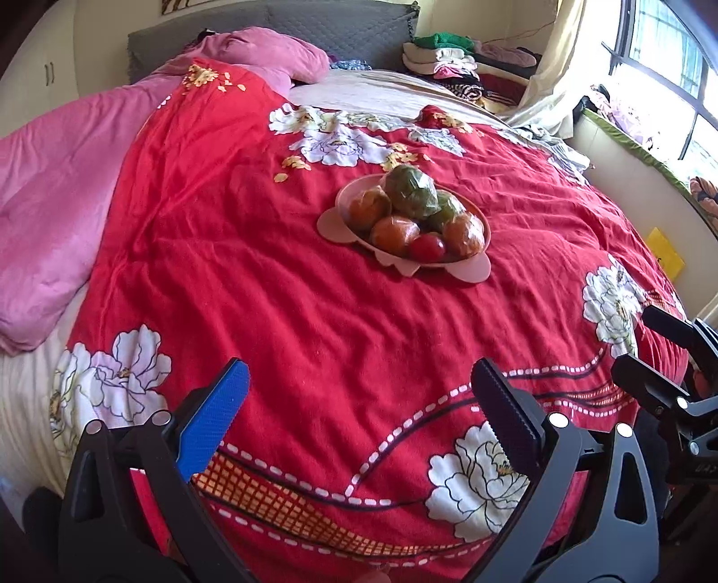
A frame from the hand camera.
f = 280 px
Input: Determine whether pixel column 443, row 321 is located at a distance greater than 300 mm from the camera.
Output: No.
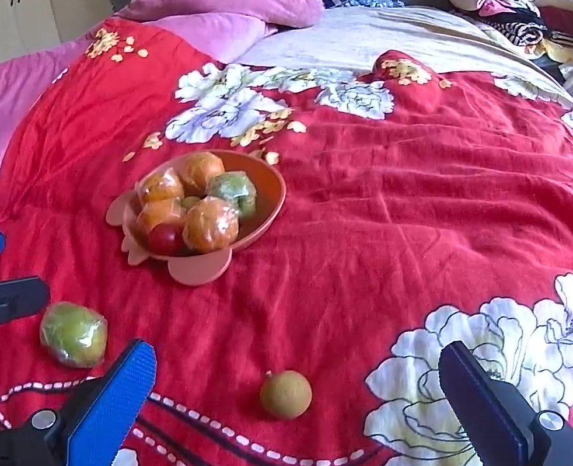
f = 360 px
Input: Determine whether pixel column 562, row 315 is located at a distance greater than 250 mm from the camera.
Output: No.
